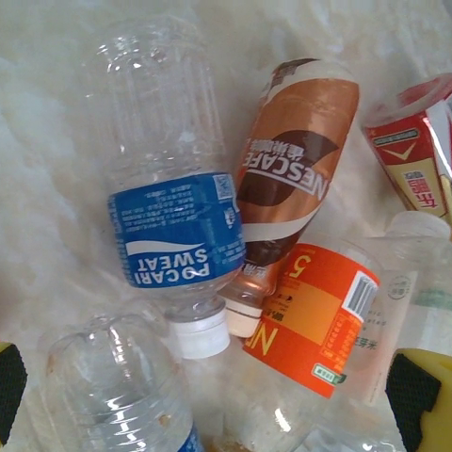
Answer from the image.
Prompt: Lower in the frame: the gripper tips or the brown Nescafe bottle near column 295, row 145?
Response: the gripper tips

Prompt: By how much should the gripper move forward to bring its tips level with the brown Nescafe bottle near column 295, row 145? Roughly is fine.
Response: 13 cm

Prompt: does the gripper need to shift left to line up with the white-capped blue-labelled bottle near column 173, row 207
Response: yes

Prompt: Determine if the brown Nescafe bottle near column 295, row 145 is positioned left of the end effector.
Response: no

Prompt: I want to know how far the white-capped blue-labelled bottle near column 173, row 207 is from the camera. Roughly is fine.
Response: 16 cm

